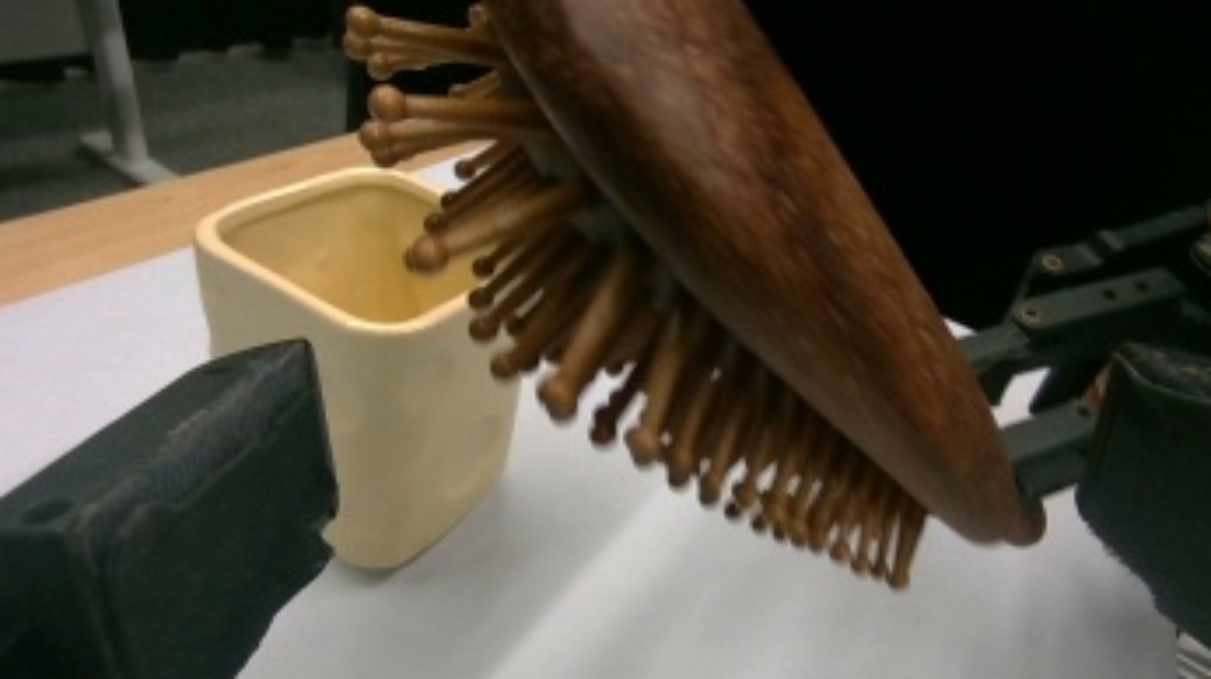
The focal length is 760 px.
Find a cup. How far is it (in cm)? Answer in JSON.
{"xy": [439, 418], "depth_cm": 23.4}
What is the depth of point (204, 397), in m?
0.07
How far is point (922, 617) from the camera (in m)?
0.31
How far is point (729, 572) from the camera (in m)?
0.31
